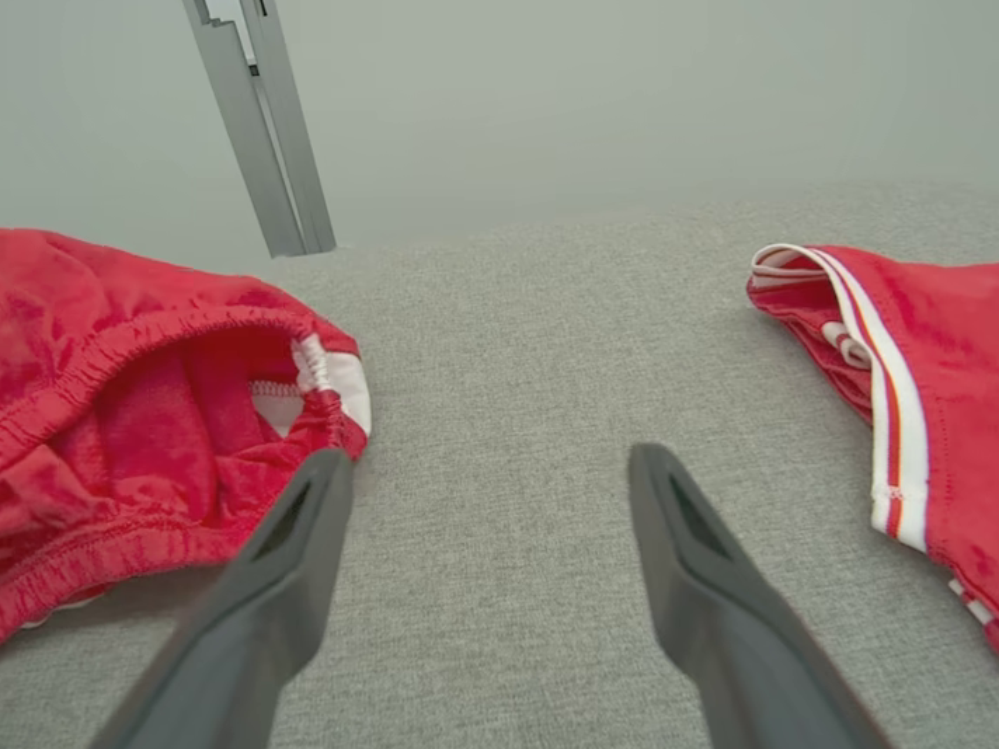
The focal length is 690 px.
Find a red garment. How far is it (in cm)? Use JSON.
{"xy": [42, 455], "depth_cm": 20.9}
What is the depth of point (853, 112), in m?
0.68
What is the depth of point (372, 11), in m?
0.62
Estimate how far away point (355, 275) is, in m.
0.41
